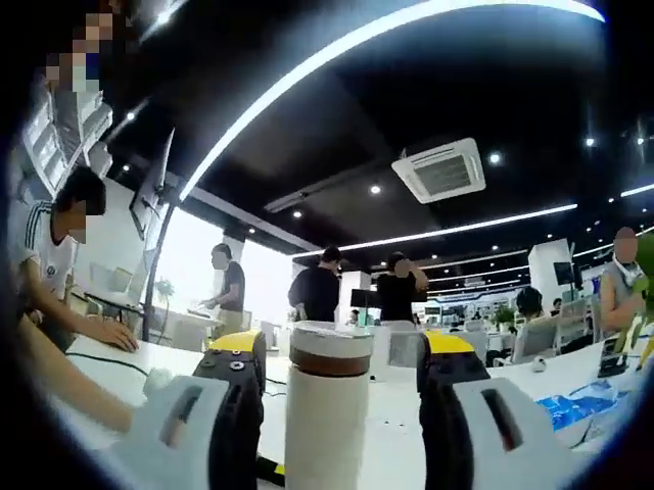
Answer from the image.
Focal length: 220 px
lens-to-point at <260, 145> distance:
261 cm.
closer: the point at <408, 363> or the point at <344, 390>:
The point at <344, 390>.
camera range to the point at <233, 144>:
257 cm.
